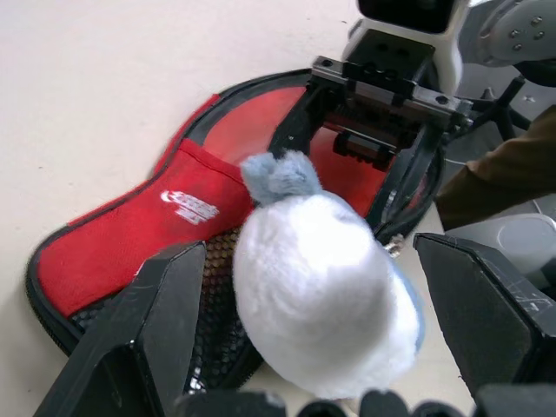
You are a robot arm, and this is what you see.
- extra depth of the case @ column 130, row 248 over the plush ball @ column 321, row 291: 5.9 cm.
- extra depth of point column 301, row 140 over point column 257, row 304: 5.5 cm.
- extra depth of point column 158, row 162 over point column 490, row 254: 12.3 cm.
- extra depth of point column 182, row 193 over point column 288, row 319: 8.5 cm.
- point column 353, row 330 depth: 9.8 cm.
